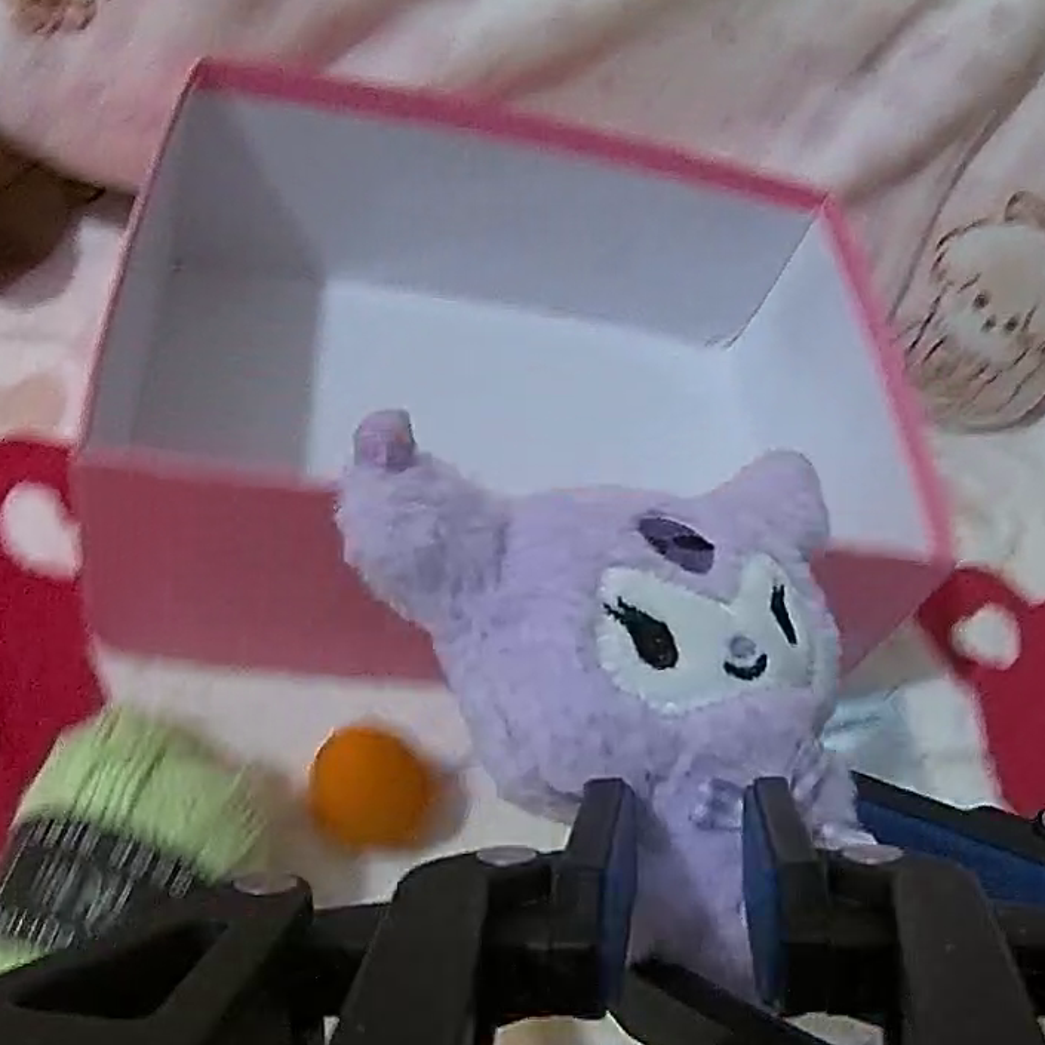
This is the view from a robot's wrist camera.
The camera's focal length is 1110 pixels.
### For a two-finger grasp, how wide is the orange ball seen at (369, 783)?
42 mm.

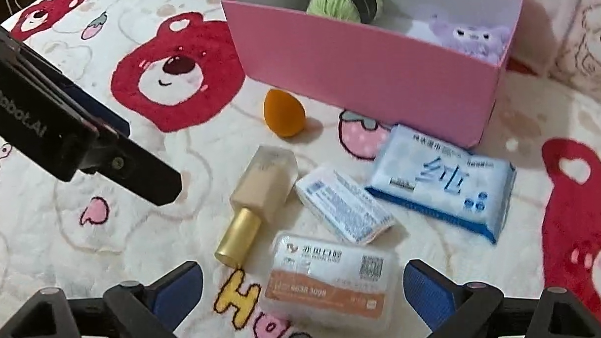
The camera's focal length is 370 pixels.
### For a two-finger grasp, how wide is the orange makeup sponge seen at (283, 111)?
41 mm.

